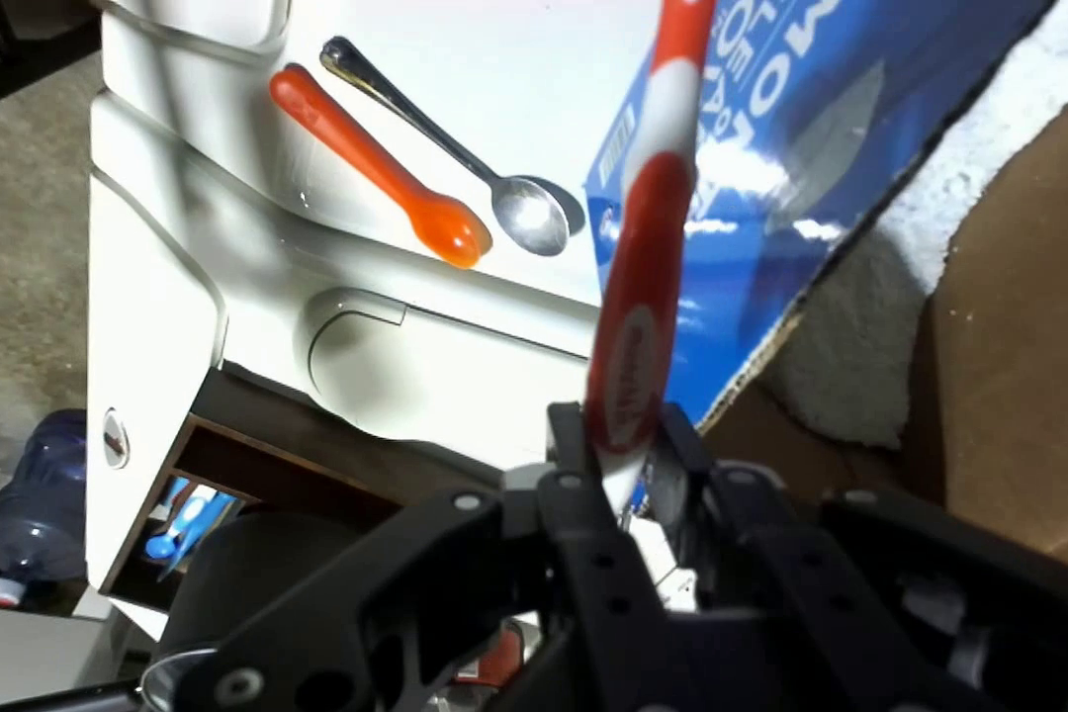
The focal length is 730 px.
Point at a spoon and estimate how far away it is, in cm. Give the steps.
Location: (449, 228)
Endpoints: (272, 78), (480, 255)
Apparent size = √((480 - 272)² + (255 - 78)²) = 273 px
Actual size ≈ 15.8 cm
Distance from the camera = focal length × actual size / apparent size = 730 × 15.8 / 273 = 42.2 cm
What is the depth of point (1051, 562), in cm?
10.5
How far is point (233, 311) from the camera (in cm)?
52.9
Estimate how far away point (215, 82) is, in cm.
43.9
